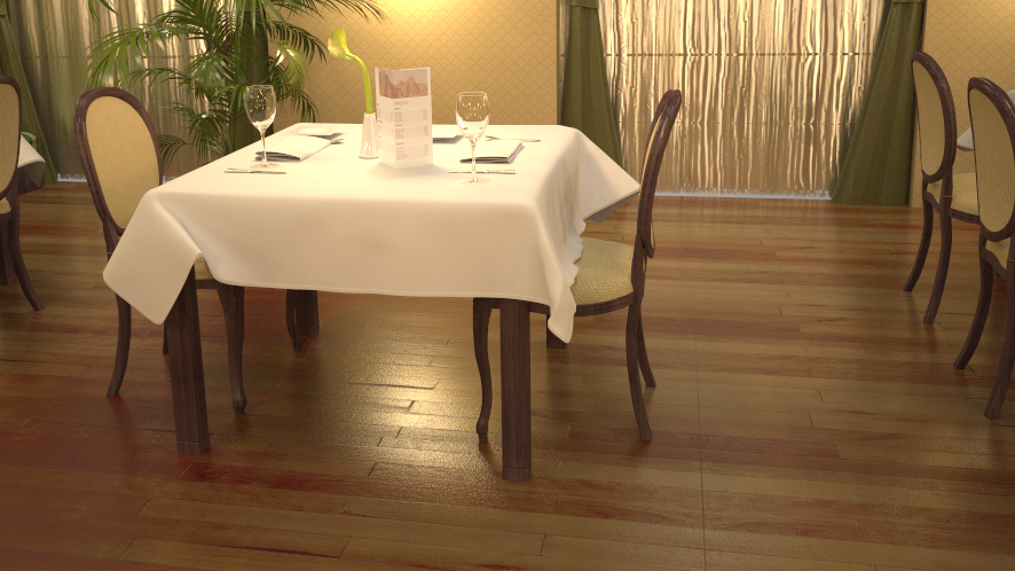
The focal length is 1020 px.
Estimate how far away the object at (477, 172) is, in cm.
274.8
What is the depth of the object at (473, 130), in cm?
262.5
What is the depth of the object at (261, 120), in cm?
288.1
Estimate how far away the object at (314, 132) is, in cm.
336.0
